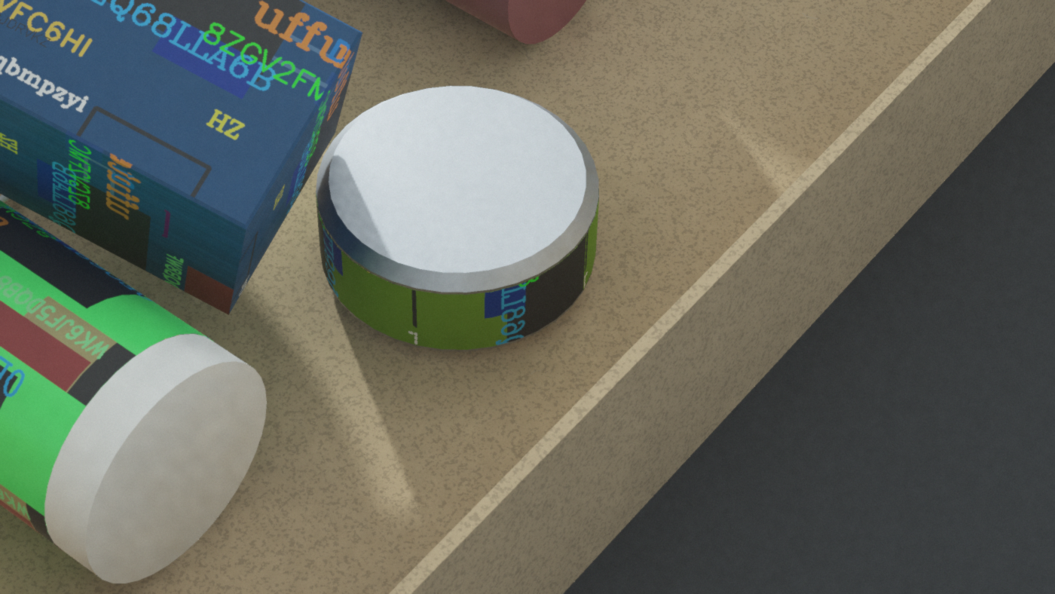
Question: What's the depth to the surface at x=42, y=218? No need to be exact. Write numbers in words.
Answer: Seventy-one centimetres

Question: The can at x=457, y=218 is how far from the camera? No need to be exact. Write numbers in words.
Answer: Sixty-seven centimetres

Question: the depth at the surface at x=456, y=366? No need to be exact. Write numbers in words.
Answer: Sixty-eight centimetres

